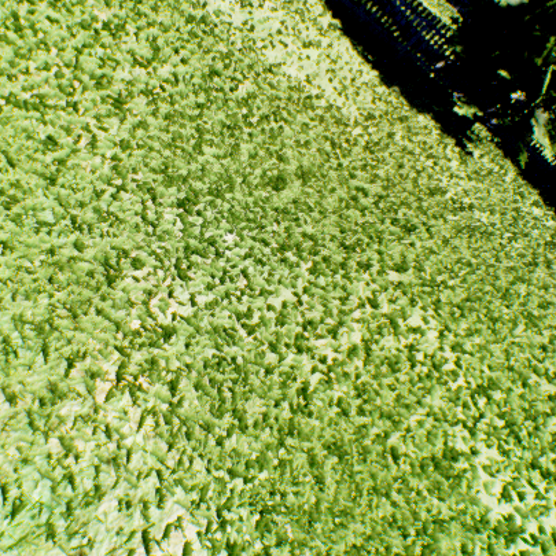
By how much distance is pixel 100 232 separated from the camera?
3.28m

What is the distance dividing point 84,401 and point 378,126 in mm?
7556

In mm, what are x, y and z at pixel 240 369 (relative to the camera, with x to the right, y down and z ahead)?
(-308, 698, 3512)

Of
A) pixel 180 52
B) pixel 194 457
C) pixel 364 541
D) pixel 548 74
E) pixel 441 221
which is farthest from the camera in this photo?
pixel 548 74

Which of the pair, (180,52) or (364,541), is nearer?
(364,541)

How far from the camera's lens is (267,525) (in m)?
3.07

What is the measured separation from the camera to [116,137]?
394 centimetres

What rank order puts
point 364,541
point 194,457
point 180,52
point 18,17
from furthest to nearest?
point 180,52
point 18,17
point 364,541
point 194,457

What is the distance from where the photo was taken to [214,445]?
9.98ft

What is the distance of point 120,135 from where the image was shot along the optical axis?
3.95 meters

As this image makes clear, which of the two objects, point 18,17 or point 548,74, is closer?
point 18,17

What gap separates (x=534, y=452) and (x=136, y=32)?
6.75 metres

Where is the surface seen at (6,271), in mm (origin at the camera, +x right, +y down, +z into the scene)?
(-1775, -44, 2672)

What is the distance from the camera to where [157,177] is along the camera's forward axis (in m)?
3.92

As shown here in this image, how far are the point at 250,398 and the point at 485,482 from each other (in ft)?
8.91

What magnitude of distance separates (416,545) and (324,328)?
1765 mm

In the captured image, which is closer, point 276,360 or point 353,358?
point 276,360

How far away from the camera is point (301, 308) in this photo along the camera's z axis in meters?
4.31

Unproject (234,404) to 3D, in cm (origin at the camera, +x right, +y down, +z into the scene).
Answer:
(-34, 90, 331)

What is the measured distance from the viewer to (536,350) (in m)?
7.12

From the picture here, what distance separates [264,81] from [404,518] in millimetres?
5624

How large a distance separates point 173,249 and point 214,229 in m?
0.53

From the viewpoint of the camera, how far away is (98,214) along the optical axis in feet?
11.1
